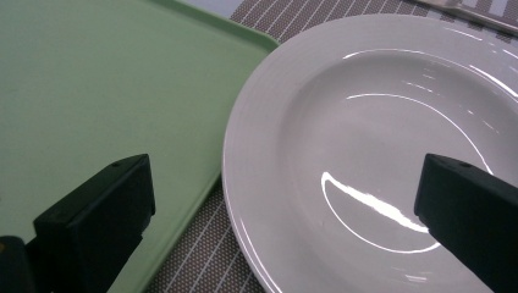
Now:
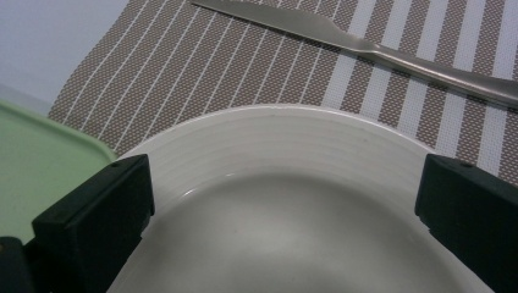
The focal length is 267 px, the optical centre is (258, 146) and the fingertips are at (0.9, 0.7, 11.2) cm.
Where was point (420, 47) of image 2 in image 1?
[492, 7]
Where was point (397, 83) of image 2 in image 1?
[473, 29]
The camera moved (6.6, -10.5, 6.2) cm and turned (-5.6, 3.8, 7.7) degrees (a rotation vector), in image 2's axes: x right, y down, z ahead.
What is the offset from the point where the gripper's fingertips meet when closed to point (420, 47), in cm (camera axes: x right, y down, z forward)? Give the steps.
Match in image 1: (492, 7)
Lens distortion: small
Corrected for the turn = (492, 7) rotated by (5.6, -3.8, -7.7) degrees = (453, -49)
Disparity in y = -49 - 47 = -96 px
Pixels from centre = -49 - 146 = -195 px
Depth = (focal length * move down - pixels from centre * move ahead) / disparity = (267 * (-10.5) - (-195) * 6.2) / (-96) = (-2803.5 - (-1209)) / (-96) = -1594.5 / (-96) = 16.6 cm
Right of the camera = (x - centre x) * depth / focal length = (420 - 258) * 16.6 / 267 = 10.1 cm
Down from the camera = (y - centre y) * depth / focal length = (47 - 146) * 16.6 / 267 = -6.2 cm
Offset = (right, down, depth) - fingertips = (10.1, -6.2, 16.6) - (0.9, 0.7, 11.2) = (9.2, -6.9, 5.4) cm
Between the fingers? no
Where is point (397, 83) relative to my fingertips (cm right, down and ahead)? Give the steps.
Match in image 1: (473, 29)
Lens distortion: small
Corrected for the turn = (473, 29) rotated by (5.6, -3.8, -7.7) degrees = (437, -24)
Disparity in y = -24 - 83 = -107 px
Pixels from centre = -24 - 146 = -170 px
Depth = (focal length * move down - pixels from centre * move ahead) / disparity = (267 * (-10.5) - (-170) * 6.2) / (-107) = (-2803.5 - (-1054)) / (-107) = -1749.5 / (-107) = 16.4 cm
Right of the camera = (x - centre x) * depth / focal length = (397 - 258) * 16.4 / 267 = 8.5 cm
Down from the camera = (y - centre y) * depth / focal length = (83 - 146) * 16.4 / 267 = -3.9 cm
Offset = (right, down, depth) - fingertips = (8.5, -3.9, 16.4) - (0.9, 0.7, 11.2) = (7.6, -4.6, 5.2) cm
Between the fingers? no
